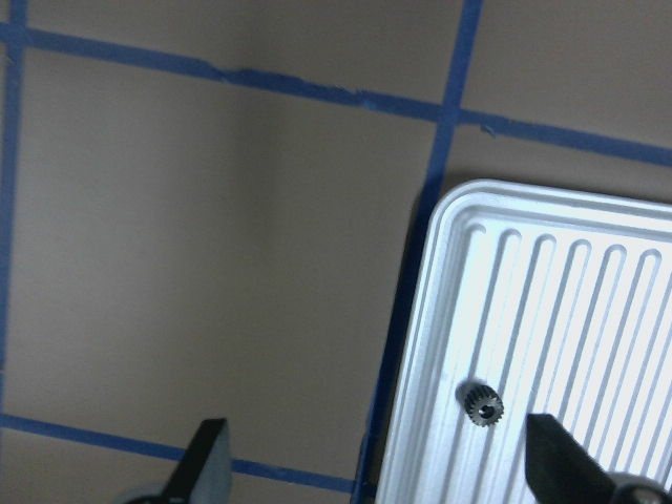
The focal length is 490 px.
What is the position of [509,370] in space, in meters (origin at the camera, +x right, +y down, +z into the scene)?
(0.104, 0.071, 0.295)

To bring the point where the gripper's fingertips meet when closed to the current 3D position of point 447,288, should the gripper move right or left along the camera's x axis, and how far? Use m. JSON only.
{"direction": "right", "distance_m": 0.052}

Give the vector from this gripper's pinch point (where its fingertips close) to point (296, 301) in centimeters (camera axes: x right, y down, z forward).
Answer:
(-3.7, -2.8, 13.2)

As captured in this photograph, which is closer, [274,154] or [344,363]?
[274,154]

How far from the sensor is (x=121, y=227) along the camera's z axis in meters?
0.286

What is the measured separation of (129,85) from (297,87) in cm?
9.3

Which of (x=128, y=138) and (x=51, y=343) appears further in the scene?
(x=51, y=343)

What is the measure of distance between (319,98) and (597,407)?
24.9 cm

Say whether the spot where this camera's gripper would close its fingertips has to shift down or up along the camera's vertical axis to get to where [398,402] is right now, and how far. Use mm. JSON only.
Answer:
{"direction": "down", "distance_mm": 34}

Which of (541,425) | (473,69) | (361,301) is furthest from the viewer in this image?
(361,301)

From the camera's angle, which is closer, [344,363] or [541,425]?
[541,425]

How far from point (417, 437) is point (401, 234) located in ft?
0.422

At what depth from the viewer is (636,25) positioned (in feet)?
0.832

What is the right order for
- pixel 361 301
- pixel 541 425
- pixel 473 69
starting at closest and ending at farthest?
pixel 541 425, pixel 473 69, pixel 361 301

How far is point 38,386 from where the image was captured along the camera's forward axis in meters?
0.310

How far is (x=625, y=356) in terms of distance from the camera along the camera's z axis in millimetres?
291

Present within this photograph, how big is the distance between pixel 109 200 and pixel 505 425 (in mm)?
274

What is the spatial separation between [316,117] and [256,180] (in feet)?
0.160

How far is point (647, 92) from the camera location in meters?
0.260

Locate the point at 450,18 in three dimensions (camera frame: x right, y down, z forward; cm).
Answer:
(5.9, -12.3, 25.6)

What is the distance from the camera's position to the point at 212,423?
141 mm

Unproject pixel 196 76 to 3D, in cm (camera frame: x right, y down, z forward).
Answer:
(-7.7, -9.6, 26.6)

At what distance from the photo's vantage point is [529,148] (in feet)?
0.882

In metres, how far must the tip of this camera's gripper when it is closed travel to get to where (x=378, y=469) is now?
0.176

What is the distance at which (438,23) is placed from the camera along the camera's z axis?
25.7 cm

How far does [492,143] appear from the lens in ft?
0.882

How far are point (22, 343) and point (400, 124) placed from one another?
0.875 feet
